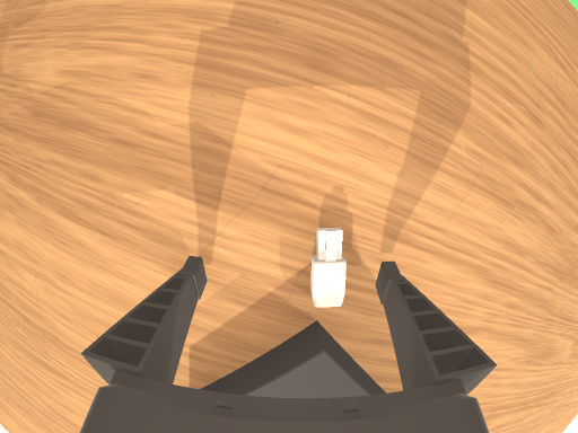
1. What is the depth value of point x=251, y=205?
about 133 mm
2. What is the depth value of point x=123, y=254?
about 135 mm
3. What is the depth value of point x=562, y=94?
about 124 mm
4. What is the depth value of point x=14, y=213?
about 128 mm
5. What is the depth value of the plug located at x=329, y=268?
about 125 mm
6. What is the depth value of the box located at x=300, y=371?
about 116 mm
